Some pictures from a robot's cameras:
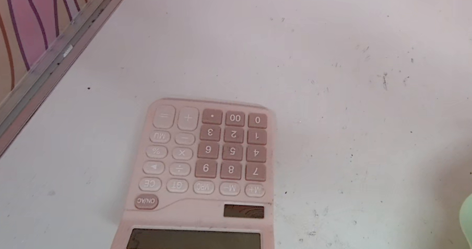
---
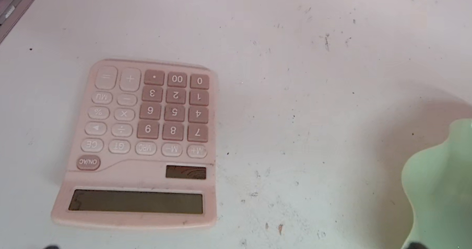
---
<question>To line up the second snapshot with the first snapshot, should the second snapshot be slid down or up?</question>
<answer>down</answer>
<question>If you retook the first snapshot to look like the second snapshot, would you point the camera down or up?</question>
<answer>down</answer>
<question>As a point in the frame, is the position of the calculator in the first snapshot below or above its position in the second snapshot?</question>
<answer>below</answer>
